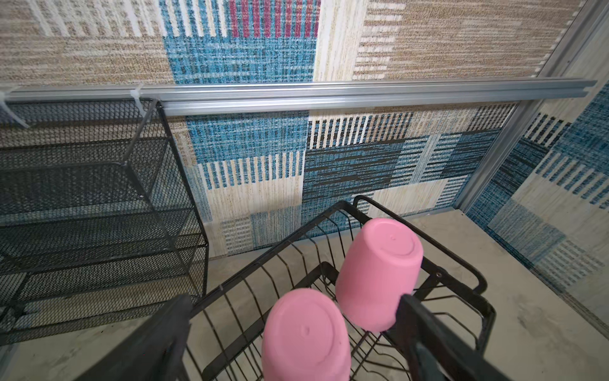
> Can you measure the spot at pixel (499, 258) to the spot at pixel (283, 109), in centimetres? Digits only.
67.3
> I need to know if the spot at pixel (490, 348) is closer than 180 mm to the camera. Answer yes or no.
No
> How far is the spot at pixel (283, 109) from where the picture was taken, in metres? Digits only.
0.301
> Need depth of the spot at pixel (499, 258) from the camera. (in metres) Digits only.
0.559
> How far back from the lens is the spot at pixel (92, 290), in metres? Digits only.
0.423
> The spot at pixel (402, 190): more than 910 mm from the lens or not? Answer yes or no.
No
